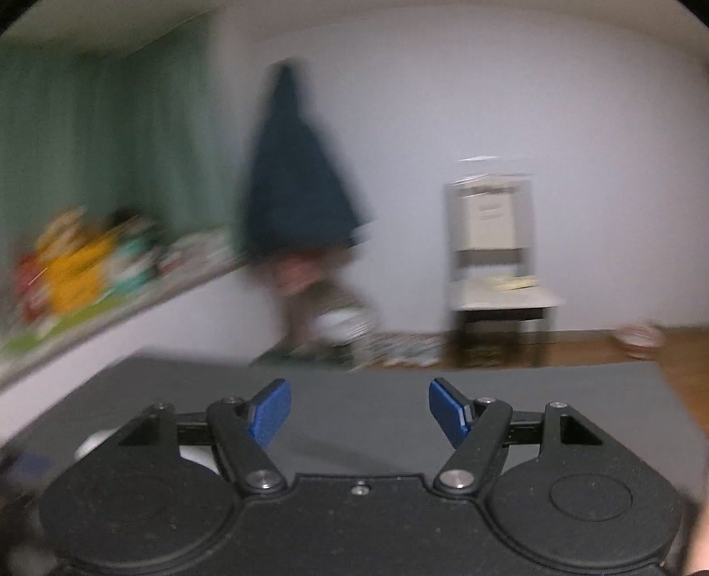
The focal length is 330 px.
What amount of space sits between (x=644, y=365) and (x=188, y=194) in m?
1.769

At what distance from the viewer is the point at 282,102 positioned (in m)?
1.244

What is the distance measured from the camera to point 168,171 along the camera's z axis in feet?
4.140

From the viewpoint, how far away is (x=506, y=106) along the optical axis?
1.339m

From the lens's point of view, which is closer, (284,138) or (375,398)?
(375,398)

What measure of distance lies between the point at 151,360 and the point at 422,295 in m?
1.338

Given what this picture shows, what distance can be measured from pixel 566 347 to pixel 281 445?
1.660 metres

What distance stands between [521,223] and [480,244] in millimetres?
241

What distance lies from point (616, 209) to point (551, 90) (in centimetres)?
73.2

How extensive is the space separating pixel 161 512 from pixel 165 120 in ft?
5.602

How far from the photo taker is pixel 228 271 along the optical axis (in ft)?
4.507

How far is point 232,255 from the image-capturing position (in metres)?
1.383

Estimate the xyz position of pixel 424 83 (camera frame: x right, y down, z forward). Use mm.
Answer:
(314, -1144, 1376)

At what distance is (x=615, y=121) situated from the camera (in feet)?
3.945

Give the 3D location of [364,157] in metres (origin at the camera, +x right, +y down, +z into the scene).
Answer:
(0.009, -0.771, 1.568)

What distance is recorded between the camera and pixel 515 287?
1329 mm

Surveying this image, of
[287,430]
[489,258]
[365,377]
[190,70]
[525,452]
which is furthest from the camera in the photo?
[489,258]

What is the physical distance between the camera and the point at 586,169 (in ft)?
4.399

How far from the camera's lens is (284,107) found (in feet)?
4.092

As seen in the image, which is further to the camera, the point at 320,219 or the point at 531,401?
the point at 320,219

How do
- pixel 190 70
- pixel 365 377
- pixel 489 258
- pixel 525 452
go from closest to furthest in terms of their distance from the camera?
1. pixel 525 452
2. pixel 365 377
3. pixel 190 70
4. pixel 489 258

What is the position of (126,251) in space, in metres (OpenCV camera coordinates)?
(-0.914, -0.221, 1.037)

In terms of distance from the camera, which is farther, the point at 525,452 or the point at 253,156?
the point at 253,156
